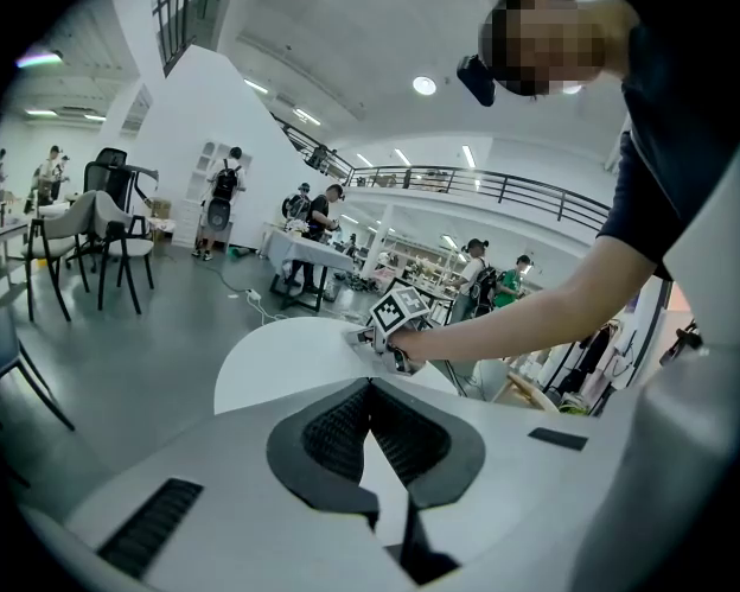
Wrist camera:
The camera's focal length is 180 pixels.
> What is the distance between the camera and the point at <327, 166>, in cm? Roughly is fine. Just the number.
572
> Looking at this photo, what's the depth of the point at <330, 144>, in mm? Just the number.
7493
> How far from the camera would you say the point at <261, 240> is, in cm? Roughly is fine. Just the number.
374
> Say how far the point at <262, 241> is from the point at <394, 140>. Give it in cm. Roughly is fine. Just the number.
618
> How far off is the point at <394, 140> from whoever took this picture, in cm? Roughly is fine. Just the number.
557
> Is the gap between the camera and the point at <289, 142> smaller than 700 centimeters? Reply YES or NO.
YES
